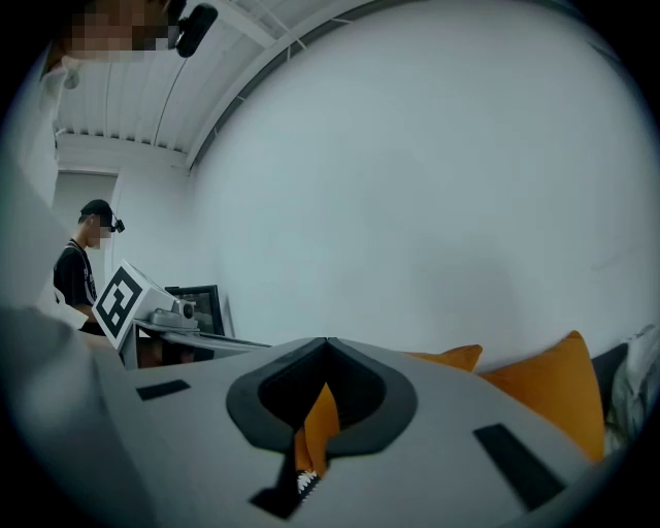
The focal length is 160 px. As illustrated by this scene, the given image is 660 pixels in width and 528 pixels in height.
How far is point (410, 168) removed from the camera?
36.2 cm

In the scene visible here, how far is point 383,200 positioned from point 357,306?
0.321 meters

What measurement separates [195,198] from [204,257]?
0.922 m

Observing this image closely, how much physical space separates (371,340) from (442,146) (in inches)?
23.37

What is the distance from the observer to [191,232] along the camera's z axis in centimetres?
150.6

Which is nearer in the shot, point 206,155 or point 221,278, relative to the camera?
point 221,278

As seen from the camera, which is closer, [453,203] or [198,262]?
[453,203]

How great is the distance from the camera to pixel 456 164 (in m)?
0.297

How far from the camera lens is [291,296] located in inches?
23.87

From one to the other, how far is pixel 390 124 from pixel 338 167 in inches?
8.75

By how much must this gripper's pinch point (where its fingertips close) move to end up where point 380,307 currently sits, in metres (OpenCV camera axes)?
(0.151, 0.078, 0.318)

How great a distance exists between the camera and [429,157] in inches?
13.09

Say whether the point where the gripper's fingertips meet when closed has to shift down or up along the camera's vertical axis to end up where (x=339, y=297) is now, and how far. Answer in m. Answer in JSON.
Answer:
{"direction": "down", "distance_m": 0.061}

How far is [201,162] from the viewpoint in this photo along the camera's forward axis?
1.465 m

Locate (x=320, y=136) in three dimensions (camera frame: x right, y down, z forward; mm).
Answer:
(-37, -496, 517)

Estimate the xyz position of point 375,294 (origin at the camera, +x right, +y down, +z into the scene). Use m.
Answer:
(0.132, 0.092, 0.430)

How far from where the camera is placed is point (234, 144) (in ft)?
3.070

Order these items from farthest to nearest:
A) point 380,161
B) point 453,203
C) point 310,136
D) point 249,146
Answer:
point 249,146 > point 310,136 > point 380,161 > point 453,203

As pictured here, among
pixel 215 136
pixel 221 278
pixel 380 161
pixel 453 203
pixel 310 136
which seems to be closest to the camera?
pixel 453 203

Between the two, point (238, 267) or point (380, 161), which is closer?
point (380, 161)

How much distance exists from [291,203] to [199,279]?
1.418 meters

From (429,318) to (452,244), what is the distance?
0.194 meters

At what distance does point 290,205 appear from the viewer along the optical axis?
1.969 ft

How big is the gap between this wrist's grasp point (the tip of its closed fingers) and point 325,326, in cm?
45.1

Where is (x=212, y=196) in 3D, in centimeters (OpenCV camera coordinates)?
(-100.1, -56.5, 109.7)

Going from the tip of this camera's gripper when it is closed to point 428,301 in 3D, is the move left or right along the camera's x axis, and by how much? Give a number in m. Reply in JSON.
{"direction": "right", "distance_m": 0.261}

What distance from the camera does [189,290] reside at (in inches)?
31.65
